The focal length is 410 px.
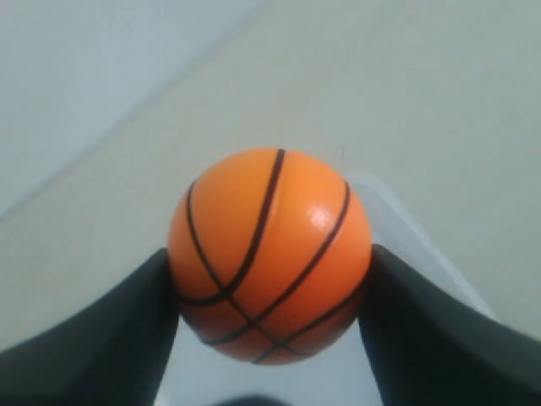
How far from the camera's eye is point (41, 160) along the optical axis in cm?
43.0

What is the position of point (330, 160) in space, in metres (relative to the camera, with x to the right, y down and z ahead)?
(0.053, -0.021, 0.357)

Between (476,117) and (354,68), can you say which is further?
(354,68)

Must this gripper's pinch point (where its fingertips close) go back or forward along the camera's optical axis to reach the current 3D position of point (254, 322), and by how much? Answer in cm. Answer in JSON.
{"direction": "back", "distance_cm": 2.6}

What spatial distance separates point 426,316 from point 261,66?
0.343 metres

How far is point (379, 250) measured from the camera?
4.41 inches

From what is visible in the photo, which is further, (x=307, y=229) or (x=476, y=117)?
(x=476, y=117)

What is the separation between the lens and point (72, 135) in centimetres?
42.6

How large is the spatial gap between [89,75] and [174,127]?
3.39 inches

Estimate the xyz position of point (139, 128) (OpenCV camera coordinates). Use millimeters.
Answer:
(-129, -55, 418)

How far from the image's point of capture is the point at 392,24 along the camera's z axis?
0.363 m

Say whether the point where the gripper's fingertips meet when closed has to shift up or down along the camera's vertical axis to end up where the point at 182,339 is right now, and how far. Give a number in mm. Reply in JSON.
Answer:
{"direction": "down", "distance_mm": 102}

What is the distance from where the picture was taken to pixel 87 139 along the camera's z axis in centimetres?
43.3

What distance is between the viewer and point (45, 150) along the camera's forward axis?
1.379ft

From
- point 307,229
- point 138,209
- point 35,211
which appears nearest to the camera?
point 307,229

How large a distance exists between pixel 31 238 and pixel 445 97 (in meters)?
0.413

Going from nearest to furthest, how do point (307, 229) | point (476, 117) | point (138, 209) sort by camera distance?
point (307, 229) < point (476, 117) < point (138, 209)

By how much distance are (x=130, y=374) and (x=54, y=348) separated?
0.060 feet

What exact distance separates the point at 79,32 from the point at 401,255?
12.15 inches

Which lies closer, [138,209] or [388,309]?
[388,309]

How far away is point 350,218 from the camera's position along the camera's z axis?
99 mm

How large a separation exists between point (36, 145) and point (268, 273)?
0.395 meters

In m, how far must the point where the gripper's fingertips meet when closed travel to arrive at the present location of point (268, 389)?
0.250

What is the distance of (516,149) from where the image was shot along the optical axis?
1.051ft

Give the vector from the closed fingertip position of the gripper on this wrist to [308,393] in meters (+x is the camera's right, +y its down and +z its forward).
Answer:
(0.029, 0.130, 0.204)

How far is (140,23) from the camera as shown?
0.361 meters

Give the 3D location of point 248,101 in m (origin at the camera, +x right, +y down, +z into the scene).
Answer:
(-0.020, -0.077, 0.390)
